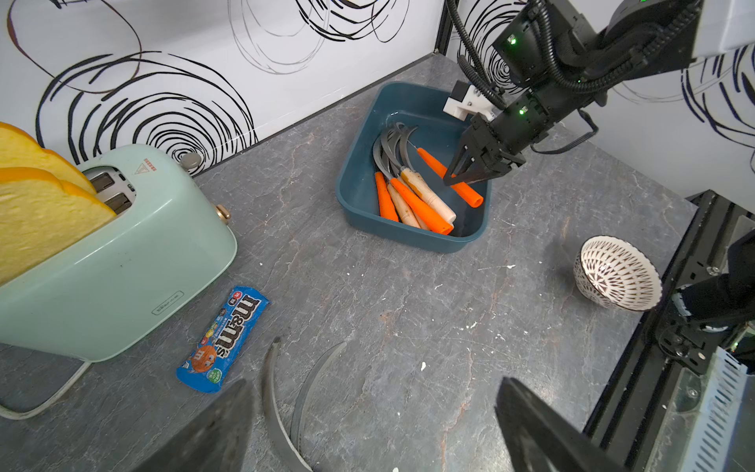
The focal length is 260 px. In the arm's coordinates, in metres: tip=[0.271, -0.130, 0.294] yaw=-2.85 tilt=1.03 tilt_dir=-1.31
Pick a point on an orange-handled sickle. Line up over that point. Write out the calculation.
Orange-handled sickle: pixel (462, 189)
Going straight down, the gripper lands at: (364, 406)
Error right in the image ~ 0.154 m
Error up in the image ~ 0.285 m
Image right, in the arm's axes = (cos(yaw), sin(yaw)) = (cos(-2.85), sin(-2.85)) = (-0.958, -0.287)
Image up, in the arm's axes = (-sin(yaw), cos(yaw)) = (0.287, -0.958)
Move = error right * image right + error up * image up = 0.154 * (-0.958, -0.287) + 0.285 * (0.287, -0.958) = (-0.066, -0.317) m
Goal = tip + move = (0.271, -0.130) + (-0.066, -0.317) = (0.205, -0.447) m
Distance to move = sqrt((-0.066)**2 + (-0.317)**2) = 0.324 m
Already lined up (within 0.02 m)? 0.324 >= 0.02, so no
